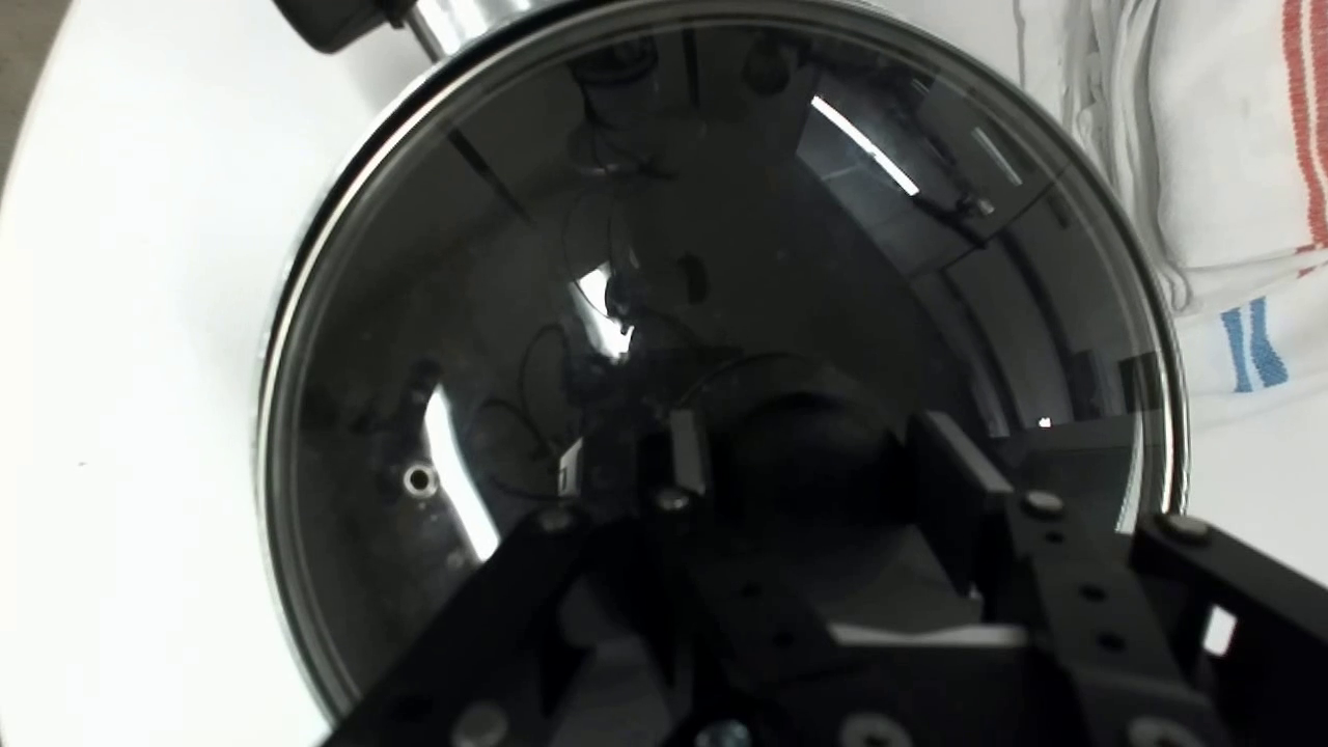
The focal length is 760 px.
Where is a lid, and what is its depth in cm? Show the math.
Position in the image: (721, 209)
Endpoints: (263, 386), (1141, 257)
Size in pixels = sqrt((1141 - 263)**2 + (386 - 257)**2) = 887 px
Actual size ~ 23.5 cm
Distance from the camera = focal length * actual size / size in pixels = 760 * 23.5 / 887 = 20.1 cm
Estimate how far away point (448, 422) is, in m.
0.201
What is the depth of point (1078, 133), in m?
0.315
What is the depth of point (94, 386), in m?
0.281
